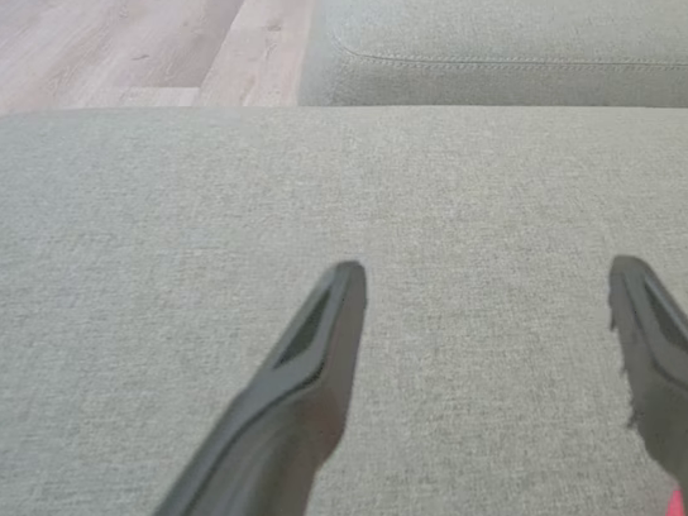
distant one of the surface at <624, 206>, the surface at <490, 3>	the surface at <490, 3>
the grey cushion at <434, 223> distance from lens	11.4 inches
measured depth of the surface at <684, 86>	21.4 inches
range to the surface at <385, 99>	22.5 inches
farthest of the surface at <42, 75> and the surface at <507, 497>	the surface at <42, 75>
